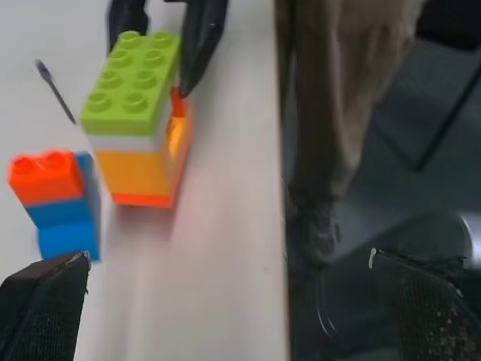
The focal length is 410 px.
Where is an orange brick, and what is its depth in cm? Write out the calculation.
Pixel: (44, 178)
Edge pixels: (8, 183), (79, 172)
Span in pixels = sqrt((79 - 8)^2 + (183 - 172)^2) = 72 px
True span ≈ 3.2 cm
Depth = focal length * true span / span in pixels = 410 * 3.2 / 72 = 18.2 cm
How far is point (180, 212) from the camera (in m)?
0.244
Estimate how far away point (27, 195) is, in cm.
19.4
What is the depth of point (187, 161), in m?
0.270
